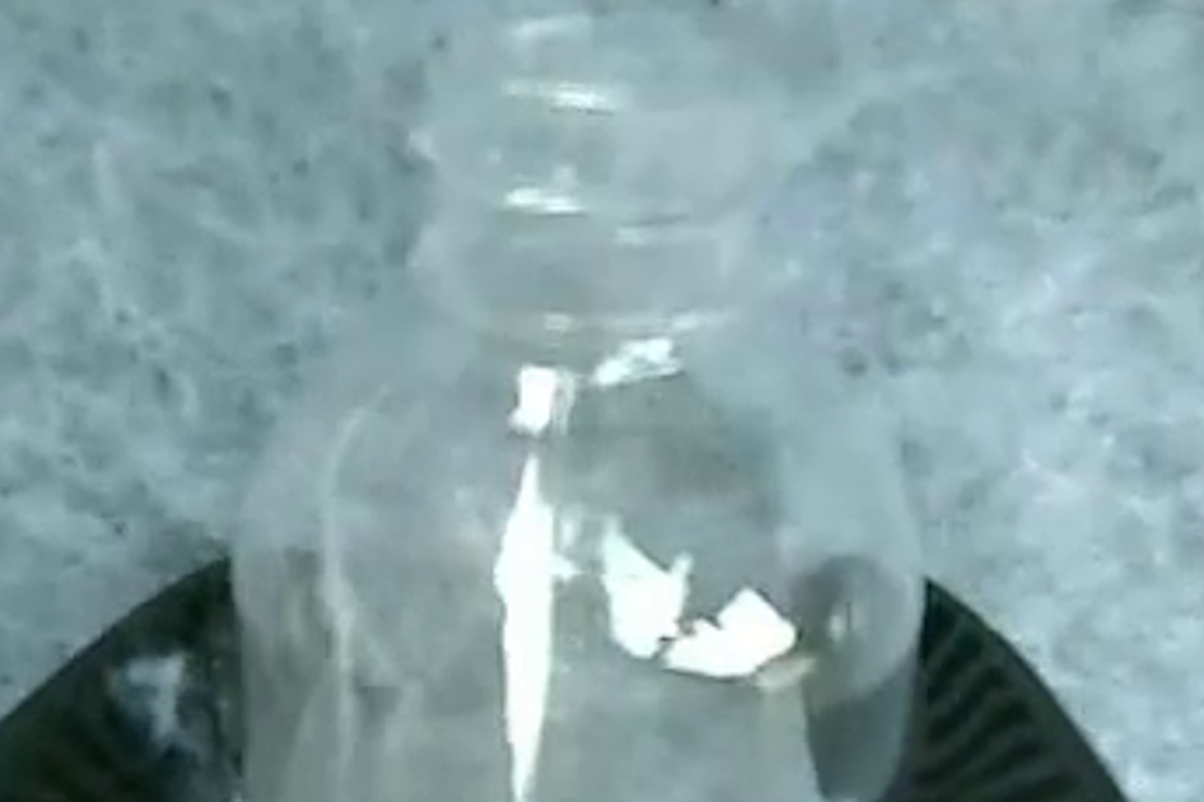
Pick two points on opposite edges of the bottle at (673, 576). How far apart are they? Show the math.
Real span ≈ 4.7 cm
Opposite edges: (236, 576), (918, 576)
Apparent span = 918 − 236 = 682 px
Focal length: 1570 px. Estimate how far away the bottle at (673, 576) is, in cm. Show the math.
Distance from the camera = focal length × real span ÷ apparent span = 1570 × 4.7 ÷ 682 = 10.8 cm
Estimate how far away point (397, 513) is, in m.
0.11
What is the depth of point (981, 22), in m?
0.10
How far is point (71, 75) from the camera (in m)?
0.10
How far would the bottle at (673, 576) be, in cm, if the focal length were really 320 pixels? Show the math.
Distance from the camera = focal length × real span ÷ apparent span = 320 × 4.7 ÷ 682 = 2.2 cm
